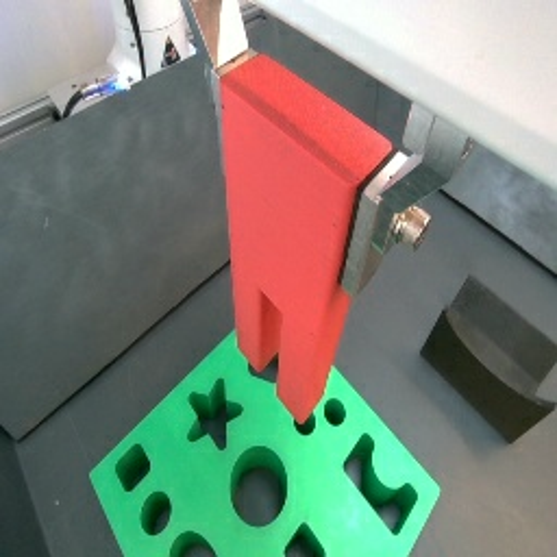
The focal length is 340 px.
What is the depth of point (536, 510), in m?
0.351
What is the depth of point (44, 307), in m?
0.374
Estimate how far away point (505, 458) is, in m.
0.375
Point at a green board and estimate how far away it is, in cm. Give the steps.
Position in the image: (194, 464)
Opposite edges: (118, 444), (401, 444)
Size in pixels = 401 - 118 = 283 px
True size ≈ 27.3 cm
Depth = focal length · true size / size in pixels = 340 · 27.3 / 283 = 32.8 cm
